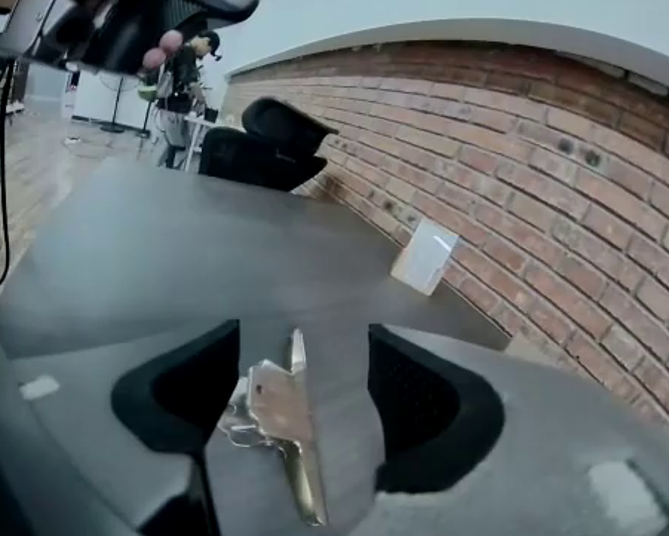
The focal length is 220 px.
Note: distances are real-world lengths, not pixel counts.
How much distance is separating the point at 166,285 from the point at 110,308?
2.62 inches

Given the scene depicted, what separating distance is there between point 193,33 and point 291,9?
1913 mm

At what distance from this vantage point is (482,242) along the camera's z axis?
0.530m

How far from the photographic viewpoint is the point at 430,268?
488mm

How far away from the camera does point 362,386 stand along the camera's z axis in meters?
0.244

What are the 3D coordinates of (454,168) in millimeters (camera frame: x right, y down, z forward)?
(345, -262, 558)

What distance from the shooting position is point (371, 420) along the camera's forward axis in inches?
8.41

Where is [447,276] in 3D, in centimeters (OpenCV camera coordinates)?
(30.9, 3.2, 60.5)

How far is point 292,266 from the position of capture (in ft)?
1.202

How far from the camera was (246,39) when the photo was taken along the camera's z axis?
5.551 feet

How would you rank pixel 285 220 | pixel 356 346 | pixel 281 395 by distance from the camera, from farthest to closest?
pixel 285 220, pixel 356 346, pixel 281 395

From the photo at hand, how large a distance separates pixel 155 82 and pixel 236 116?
1306mm

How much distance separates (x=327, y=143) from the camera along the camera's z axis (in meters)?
0.946

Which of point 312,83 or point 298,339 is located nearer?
point 298,339

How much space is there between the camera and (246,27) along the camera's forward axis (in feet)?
5.859

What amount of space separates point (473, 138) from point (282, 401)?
0.700 metres

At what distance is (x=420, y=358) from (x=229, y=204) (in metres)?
0.471

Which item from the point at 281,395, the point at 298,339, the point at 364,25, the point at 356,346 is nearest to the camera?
the point at 281,395

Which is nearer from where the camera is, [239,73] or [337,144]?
[337,144]

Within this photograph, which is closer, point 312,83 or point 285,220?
point 285,220

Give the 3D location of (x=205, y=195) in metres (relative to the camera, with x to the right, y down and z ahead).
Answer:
(-0.279, -0.150, 0.416)

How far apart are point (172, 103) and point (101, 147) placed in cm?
165.4

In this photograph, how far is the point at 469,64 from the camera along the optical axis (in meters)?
0.455
